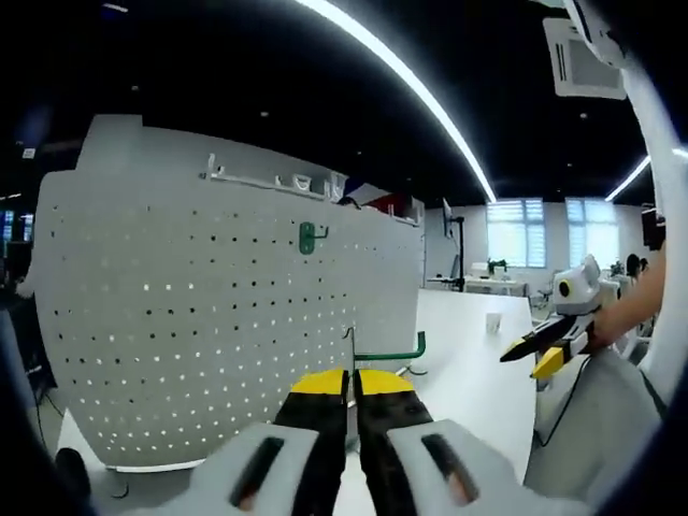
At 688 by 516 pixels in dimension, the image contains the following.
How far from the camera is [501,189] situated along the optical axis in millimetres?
4429

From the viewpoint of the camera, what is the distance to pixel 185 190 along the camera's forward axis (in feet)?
0.611

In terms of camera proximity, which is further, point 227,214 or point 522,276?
point 522,276

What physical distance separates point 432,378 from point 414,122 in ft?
10.055

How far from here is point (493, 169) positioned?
3.558 m

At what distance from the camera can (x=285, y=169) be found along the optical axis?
3.081m

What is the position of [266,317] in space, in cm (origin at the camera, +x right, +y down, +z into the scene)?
(-10.1, 6.9, 26.5)

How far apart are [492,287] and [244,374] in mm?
3914

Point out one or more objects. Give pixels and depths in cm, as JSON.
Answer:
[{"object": "white perforated mounting plate", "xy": [214, 301], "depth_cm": 21.7}, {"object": "small white cup", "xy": [493, 319], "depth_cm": 74.2}]

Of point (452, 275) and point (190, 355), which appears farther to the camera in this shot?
point (452, 275)

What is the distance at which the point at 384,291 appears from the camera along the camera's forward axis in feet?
1.468

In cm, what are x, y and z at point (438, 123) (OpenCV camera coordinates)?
(123.0, -188.1, 248.0)

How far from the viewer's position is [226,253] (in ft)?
0.745

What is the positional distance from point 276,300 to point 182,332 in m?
0.127

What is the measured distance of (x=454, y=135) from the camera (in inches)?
91.82

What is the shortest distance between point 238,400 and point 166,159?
9.484 ft

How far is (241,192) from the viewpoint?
23.5cm

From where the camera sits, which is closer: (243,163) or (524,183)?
(243,163)
